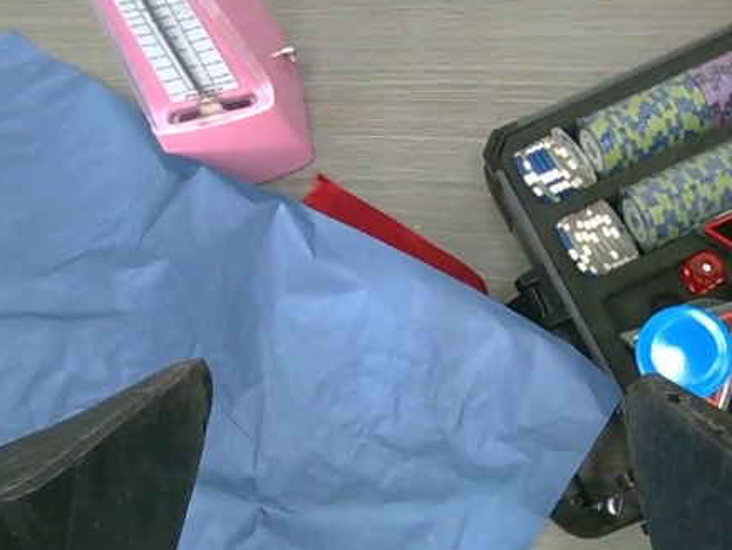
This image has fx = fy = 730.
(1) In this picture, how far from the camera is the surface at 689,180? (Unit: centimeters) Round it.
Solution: ~39 cm
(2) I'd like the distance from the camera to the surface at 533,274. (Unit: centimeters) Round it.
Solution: ~41 cm
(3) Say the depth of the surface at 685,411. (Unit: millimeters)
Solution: ~113 mm
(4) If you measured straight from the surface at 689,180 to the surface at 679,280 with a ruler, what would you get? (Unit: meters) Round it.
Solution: ~0.06 m
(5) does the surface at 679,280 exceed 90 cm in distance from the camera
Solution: No
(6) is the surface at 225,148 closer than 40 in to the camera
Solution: Yes
